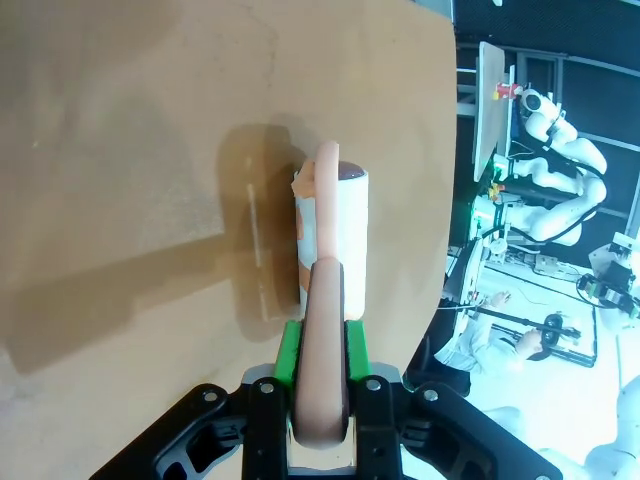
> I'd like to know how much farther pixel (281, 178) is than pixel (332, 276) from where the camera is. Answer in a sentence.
Behind pixel (332, 276), at a greater camera distance, sits pixel (281, 178), by 5.4 cm.
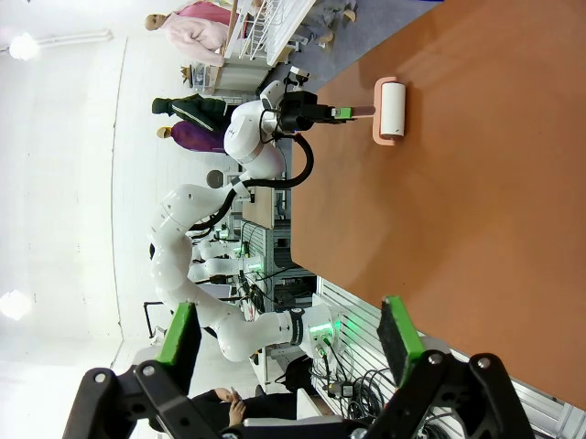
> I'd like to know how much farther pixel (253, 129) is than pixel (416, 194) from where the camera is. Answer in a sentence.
Behind pixel (416, 194), at a greater camera distance, sits pixel (253, 129), by 15.8 cm.
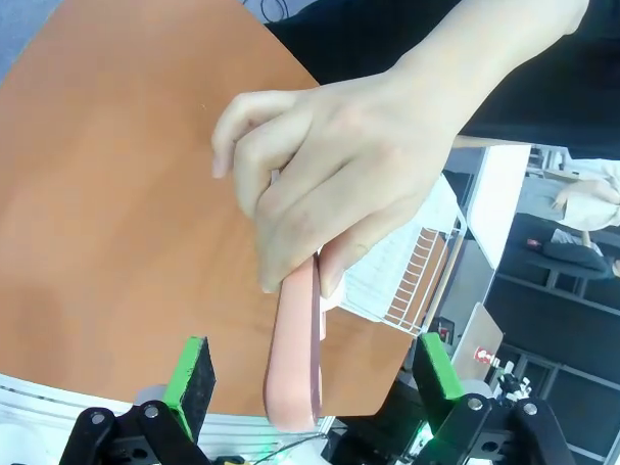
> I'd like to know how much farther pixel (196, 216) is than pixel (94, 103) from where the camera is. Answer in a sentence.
Behind pixel (94, 103), at a greater camera distance, sits pixel (196, 216), by 13.6 cm.
